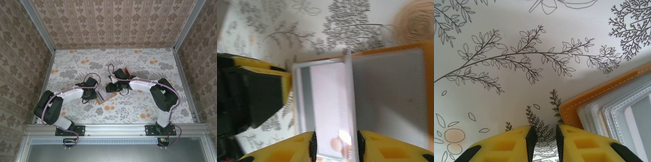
Measured from the fingertips, the whitish credit card at pixel 326,98 is 2.1 in away.
